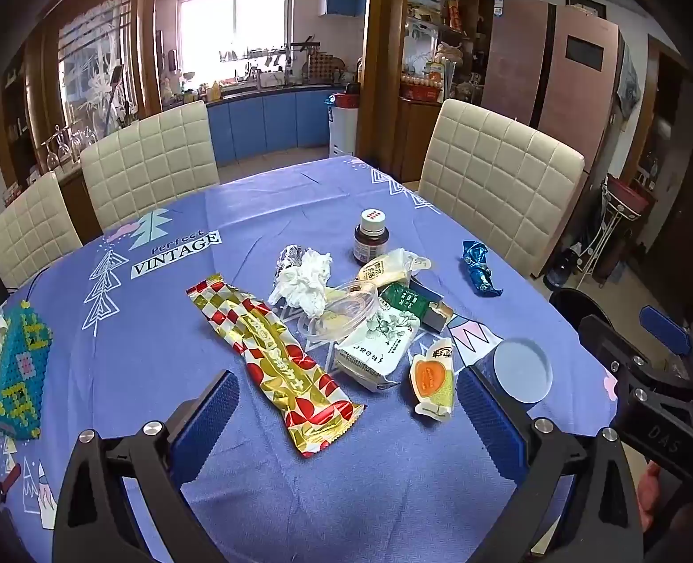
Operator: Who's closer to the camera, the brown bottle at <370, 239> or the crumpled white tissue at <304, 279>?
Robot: The crumpled white tissue.
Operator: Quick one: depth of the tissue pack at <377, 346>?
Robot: About 9.2 inches.
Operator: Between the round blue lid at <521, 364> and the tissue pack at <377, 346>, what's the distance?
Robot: About 5.4 inches.
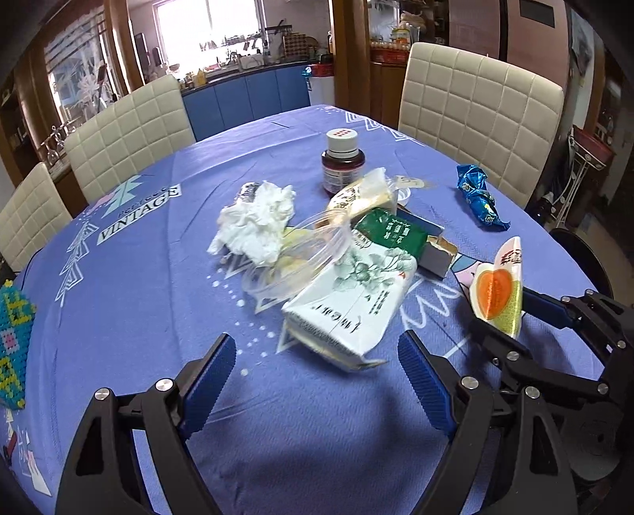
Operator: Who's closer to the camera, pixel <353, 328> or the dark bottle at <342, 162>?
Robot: Pixel <353, 328>.
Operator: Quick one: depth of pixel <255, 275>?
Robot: About 7.6 inches.
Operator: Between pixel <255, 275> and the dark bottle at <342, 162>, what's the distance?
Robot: About 5.3 inches.
